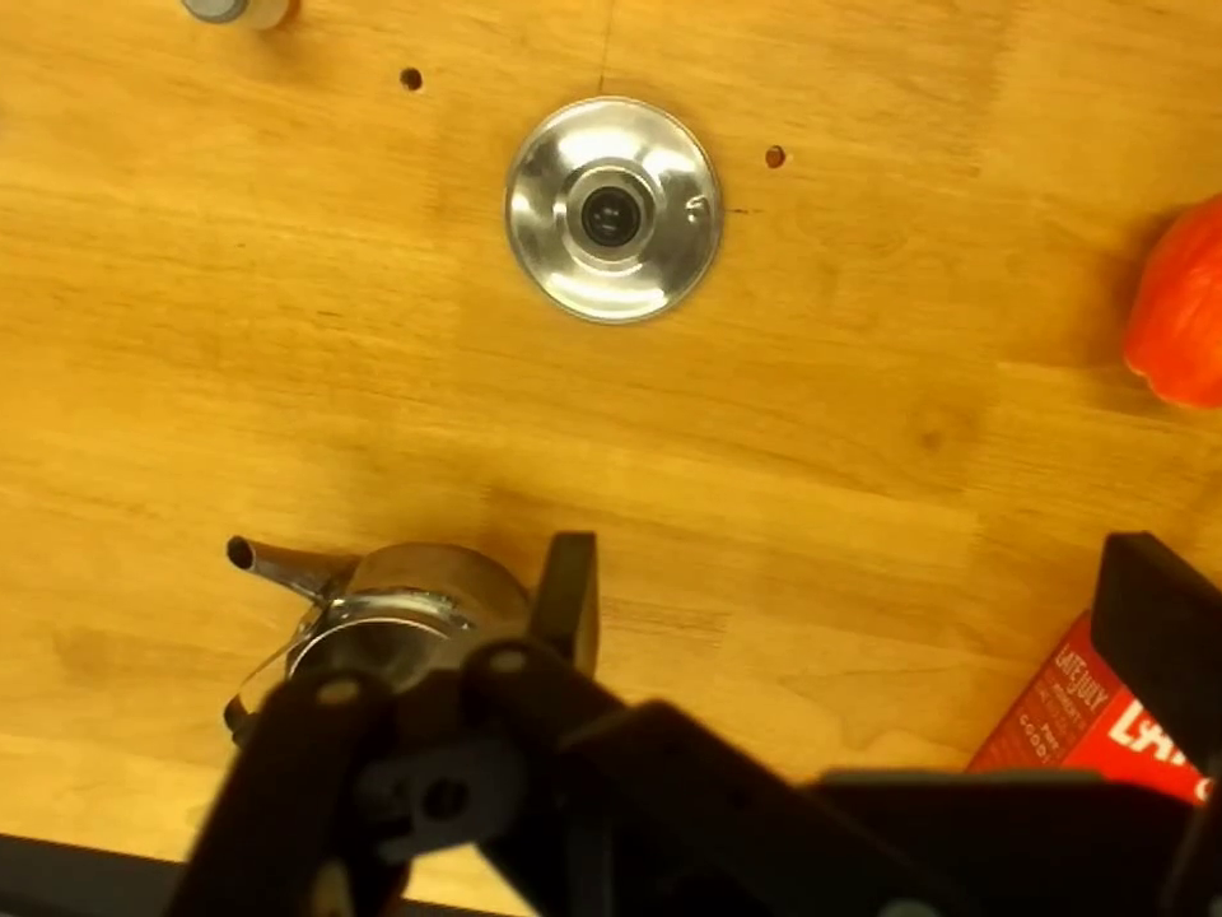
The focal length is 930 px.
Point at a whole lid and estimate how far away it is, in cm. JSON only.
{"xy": [612, 279], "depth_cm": 40.7}
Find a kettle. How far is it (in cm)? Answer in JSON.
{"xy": [448, 587], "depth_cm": 42.4}
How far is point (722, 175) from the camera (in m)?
0.407
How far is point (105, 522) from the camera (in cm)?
46.8
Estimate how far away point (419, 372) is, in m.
0.440
